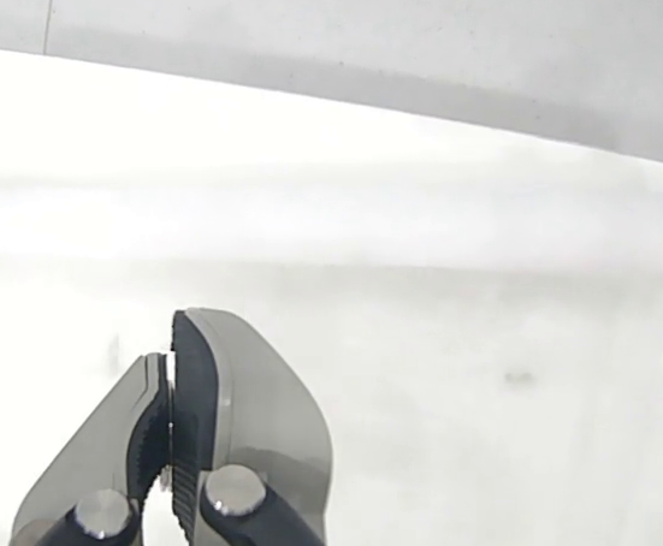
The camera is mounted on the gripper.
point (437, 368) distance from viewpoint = 0.182 m
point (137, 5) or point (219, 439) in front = point (219, 439)
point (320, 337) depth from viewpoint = 0.182 m
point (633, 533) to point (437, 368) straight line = 0.089 m
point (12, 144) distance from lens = 0.190 m
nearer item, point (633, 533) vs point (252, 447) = point (252, 447)
